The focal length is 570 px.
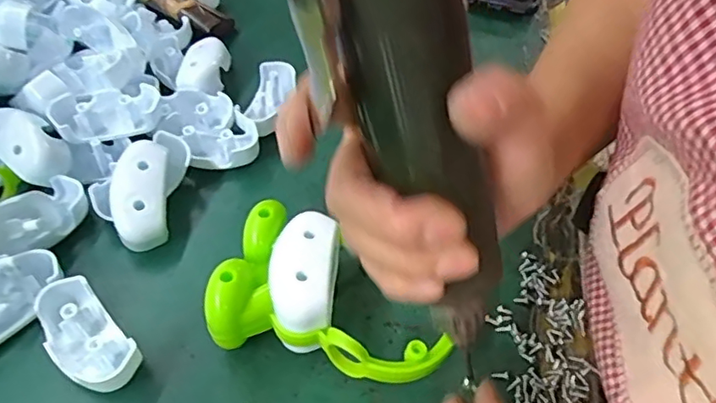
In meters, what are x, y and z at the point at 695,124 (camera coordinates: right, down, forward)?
(0.101, -0.023, 0.169)

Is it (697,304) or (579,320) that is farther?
(579,320)

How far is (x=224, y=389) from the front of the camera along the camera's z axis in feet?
0.957

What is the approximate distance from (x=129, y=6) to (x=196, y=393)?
1.009ft

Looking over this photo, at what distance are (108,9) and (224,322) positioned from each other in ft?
0.908

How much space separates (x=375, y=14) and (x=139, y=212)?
22.4 centimetres

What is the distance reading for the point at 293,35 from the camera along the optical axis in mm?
505

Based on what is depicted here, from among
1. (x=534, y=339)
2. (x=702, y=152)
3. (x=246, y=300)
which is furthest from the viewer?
(x=534, y=339)

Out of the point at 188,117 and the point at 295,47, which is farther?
the point at 295,47

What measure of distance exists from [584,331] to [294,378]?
0.162 m

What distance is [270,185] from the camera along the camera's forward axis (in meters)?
0.384

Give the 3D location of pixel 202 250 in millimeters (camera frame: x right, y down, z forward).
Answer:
(-97, 30, 352)

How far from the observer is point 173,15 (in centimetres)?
46.2

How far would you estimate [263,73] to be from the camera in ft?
1.406

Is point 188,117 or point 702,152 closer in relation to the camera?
point 702,152

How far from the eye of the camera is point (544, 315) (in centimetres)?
32.2

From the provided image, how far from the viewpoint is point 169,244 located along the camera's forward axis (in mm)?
348

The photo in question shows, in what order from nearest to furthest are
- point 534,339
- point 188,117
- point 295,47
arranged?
point 534,339 → point 188,117 → point 295,47

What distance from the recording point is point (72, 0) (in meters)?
0.427

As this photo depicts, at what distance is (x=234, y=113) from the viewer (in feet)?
1.291

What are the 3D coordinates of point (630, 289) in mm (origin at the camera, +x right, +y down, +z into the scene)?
(110, 35, 228)

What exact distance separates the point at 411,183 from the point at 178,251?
0.208 m

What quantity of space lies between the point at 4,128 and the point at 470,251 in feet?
0.991
